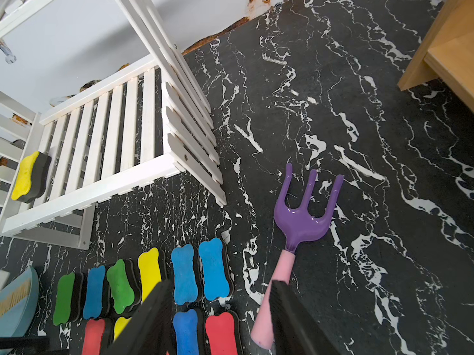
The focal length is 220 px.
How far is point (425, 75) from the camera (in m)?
0.291
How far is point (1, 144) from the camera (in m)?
0.329
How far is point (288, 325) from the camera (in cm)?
7.5
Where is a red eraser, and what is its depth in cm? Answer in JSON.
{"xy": [223, 324], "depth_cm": 26.3}
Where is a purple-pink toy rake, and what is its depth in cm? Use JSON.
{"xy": [302, 228], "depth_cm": 28.1}
